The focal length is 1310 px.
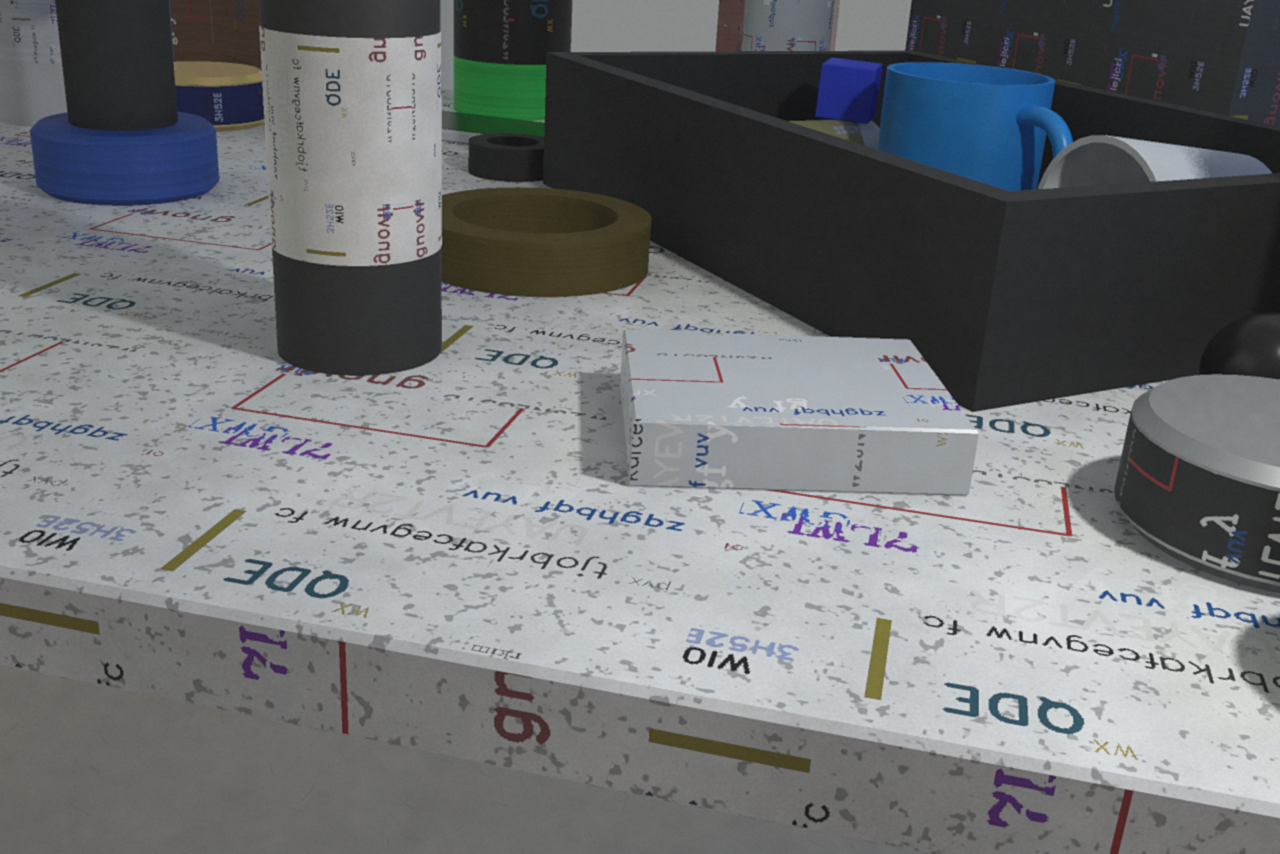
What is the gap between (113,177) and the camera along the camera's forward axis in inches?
25.89

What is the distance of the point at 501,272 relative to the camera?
21.93 inches

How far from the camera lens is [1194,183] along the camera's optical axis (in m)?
0.48

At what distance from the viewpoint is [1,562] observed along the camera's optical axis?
1.075ft

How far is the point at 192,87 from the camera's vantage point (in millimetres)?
844

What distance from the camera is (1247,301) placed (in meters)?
0.51

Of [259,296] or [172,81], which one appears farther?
[172,81]

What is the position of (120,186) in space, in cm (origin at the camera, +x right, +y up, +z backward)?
(-26.2, 12.1, -66.0)

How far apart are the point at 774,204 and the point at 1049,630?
0.906ft

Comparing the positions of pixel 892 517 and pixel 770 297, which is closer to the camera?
pixel 892 517

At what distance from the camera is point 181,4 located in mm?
1833

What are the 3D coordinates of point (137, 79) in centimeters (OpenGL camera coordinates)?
(-25.4, 17.6, -66.3)

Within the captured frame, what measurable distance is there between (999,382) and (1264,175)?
0.477 ft

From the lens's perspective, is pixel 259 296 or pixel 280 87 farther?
pixel 259 296

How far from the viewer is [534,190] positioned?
0.64 meters

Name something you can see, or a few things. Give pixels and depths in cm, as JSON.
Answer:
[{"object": "block", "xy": [848, 90], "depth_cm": 74.6}]

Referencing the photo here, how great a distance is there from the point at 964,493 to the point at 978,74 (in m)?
0.41

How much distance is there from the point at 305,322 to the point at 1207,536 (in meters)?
0.30
